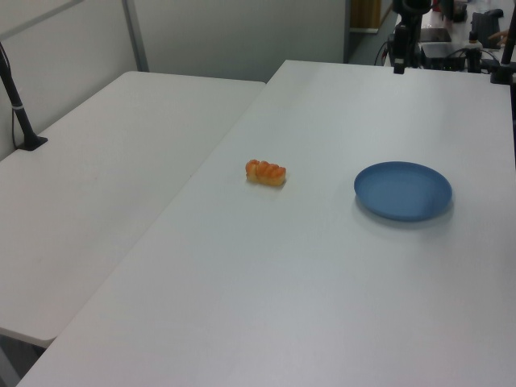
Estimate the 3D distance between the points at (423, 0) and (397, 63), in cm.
12.5
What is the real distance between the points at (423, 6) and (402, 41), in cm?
7.6
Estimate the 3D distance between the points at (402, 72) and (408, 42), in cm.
6.0
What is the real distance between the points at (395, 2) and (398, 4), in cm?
1.2
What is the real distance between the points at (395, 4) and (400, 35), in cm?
6.6
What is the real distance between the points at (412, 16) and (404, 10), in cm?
2.0
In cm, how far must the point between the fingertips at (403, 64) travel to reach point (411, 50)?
4.6
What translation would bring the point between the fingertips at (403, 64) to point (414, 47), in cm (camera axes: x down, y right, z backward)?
-4.0, 2.7, -1.3
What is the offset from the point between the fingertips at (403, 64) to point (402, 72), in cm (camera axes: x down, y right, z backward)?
2.7, -1.4, 4.0
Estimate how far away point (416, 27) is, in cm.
98.0
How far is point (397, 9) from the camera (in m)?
0.966
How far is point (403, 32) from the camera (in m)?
0.949
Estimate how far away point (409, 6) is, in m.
0.947
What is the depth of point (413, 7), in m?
0.946
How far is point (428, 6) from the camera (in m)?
0.952
